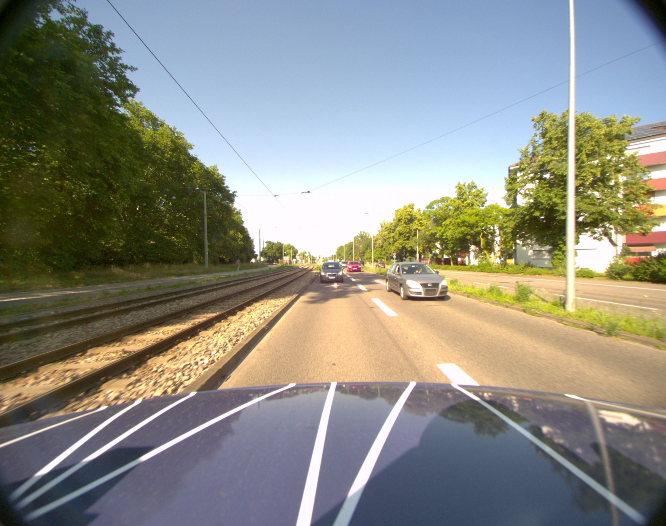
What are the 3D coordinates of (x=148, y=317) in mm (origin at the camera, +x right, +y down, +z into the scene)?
(-5347, 1479, 6718)

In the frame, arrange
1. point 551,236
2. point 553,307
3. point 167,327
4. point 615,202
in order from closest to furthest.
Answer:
point 167,327 < point 553,307 < point 615,202 < point 551,236

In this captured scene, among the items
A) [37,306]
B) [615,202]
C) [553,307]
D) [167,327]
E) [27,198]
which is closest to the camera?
[167,327]

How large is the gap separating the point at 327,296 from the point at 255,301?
3723 millimetres

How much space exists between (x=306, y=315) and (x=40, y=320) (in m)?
7.47

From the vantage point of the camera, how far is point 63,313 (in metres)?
7.21

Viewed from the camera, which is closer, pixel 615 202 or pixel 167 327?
pixel 167 327

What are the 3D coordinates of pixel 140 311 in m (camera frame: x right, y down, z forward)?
(-5.92, 1.42, 7.16)

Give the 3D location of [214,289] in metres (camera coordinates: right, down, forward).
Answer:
(-7.22, 1.43, 14.08)

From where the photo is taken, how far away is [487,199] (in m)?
30.5

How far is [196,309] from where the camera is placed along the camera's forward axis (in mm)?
7860

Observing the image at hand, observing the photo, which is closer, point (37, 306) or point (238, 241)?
point (37, 306)

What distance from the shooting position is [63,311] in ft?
23.7

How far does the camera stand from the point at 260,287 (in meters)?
14.3

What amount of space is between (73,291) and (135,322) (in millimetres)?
8853

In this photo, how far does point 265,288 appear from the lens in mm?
14396

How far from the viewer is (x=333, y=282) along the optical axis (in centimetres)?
1814

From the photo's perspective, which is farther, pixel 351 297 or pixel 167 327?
pixel 351 297

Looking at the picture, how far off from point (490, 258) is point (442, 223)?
11393 mm

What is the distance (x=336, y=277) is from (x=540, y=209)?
1632cm

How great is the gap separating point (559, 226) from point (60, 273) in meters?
40.6

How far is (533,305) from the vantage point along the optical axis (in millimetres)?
6610

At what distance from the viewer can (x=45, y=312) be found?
6879mm
